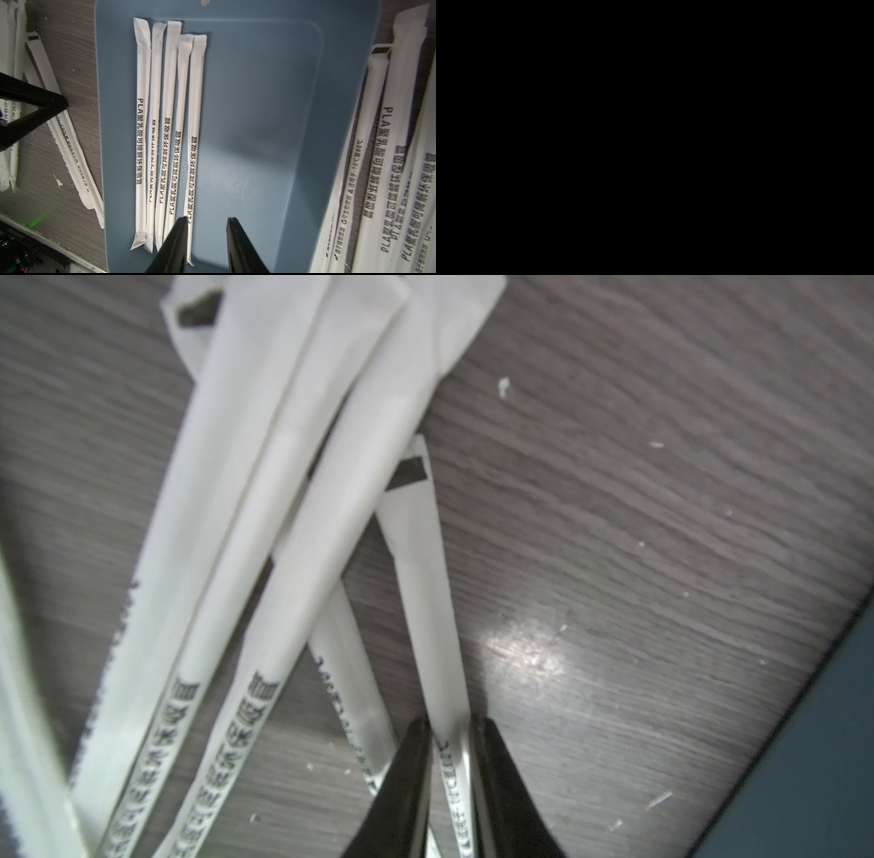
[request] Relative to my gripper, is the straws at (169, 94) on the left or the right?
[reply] Left.
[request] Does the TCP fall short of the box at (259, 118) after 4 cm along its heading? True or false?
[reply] True.
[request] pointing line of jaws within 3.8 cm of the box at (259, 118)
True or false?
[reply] False.
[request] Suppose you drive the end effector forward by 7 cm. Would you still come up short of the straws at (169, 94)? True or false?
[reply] True.
